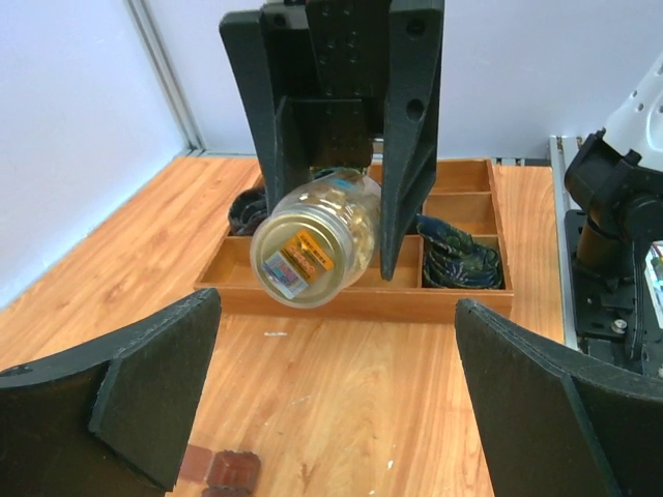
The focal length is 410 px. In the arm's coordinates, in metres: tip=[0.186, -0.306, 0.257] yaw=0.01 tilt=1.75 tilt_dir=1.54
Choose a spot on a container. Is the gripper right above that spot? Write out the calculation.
Container: pixel (327, 233)
Where the gripper would land: below the image
Gap right in the image ~ 0.000 m
Gap up in the image ~ 0.017 m
Image right, in the arm's axes = (cos(yaw), sin(yaw)) = (cos(0.01), sin(0.01)) = (1.000, 0.010)
Image up, in the arm's axes = (-sin(yaw), cos(yaw)) = (-0.010, 1.000)
Move = gap right * image right + gap up * image up = 0.000 * (1.000, 0.010) + 0.017 * (-0.010, 1.000) = (0.000, 0.017) m
Target = tip + move = (0.186, -0.306) + (0.000, 0.017) = (0.186, -0.289) m
Distance to move = sqrt(0.000**2 + 0.017**2) = 0.017 m
Lined up (within 0.02 m)? 0.017 < 0.02, so yes
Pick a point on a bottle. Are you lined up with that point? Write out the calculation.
Bottle: pixel (311, 249)
Where the gripper would land: below the image
Gap right in the image ~ -0.007 m
Gap up in the image ~ 0.014 m
Image right, in the arm's axes = (cos(yaw), sin(yaw)) = (cos(0.01), sin(0.01)) = (1.000, 0.010)
Image up, in the arm's axes = (-sin(yaw), cos(yaw)) = (-0.010, 1.000)
Move = gap right * image right + gap up * image up = -0.007 * (1.000, 0.010) + 0.014 * (-0.010, 1.000) = (-0.007, 0.014) m
Target = tip + move = (0.186, -0.306) + (-0.007, 0.014) = (0.179, -0.292) m
Distance to move = sqrt((-0.007)**2 + 0.014**2) = 0.016 m
Lined up (within 0.02 m)? 0.016 < 0.02, so yes
